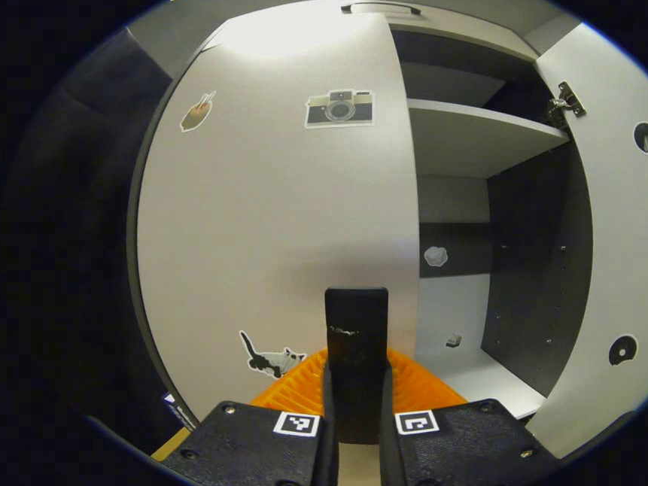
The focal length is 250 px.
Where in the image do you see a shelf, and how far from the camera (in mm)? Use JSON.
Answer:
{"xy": [477, 130], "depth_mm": 217}

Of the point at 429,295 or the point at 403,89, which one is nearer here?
the point at 403,89

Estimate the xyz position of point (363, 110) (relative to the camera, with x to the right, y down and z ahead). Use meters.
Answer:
(0.026, -0.113, 0.153)

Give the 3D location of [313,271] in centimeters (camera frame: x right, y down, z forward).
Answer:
(-0.7, 2.1, 15.5)

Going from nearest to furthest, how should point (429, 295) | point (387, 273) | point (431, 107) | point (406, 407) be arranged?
point (406, 407)
point (387, 273)
point (431, 107)
point (429, 295)

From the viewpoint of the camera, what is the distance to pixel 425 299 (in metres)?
0.449

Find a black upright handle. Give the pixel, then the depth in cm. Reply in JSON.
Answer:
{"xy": [357, 322], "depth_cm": 10.9}

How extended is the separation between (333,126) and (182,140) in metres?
0.139

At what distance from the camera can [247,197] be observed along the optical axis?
0.532ft

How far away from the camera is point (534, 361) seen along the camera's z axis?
0.729ft

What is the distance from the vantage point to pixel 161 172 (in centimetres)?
17.5

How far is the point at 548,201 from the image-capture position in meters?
0.224

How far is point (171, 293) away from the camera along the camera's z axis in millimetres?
172

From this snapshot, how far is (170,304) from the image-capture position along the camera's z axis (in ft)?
0.566

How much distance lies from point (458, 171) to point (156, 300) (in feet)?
1.654

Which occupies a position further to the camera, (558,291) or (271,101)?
(558,291)

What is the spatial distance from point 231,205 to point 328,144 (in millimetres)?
85

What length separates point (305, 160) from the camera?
157mm

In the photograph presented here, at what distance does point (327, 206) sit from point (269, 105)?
11.2cm
